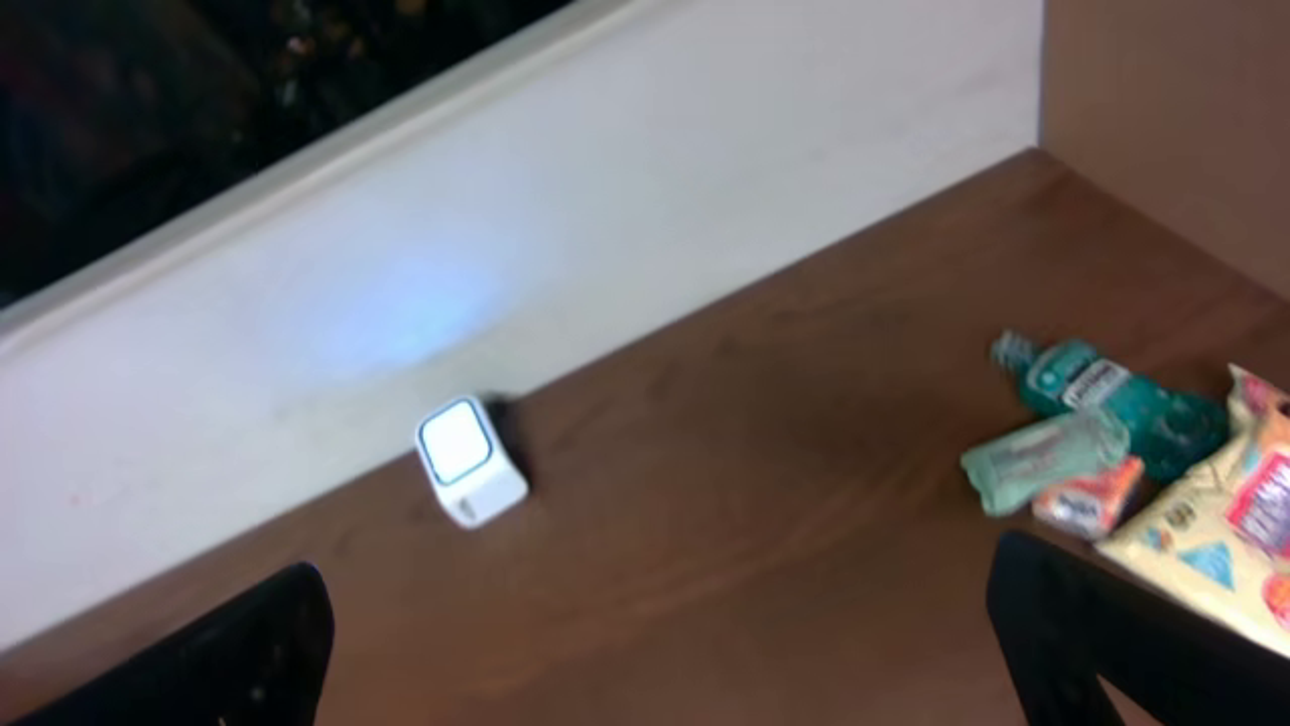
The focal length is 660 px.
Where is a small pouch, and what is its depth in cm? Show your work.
Pixel: (1039, 468)
Edge pixels: (974, 489), (1119, 423)
Span in pixels = √((1119 - 974)² + (489 - 423)²) = 159 px
Actual span ≈ 12.6 cm
Depth = focal length · actual span / span in pixels = 660 · 12.6 / 159 = 52.3 cm
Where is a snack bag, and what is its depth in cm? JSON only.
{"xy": [1220, 513], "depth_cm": 46.3}
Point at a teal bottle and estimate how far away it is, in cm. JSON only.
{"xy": [1099, 394], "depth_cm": 55.6}
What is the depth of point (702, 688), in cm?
55.6
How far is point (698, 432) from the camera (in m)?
0.73
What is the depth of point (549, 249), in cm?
71.5
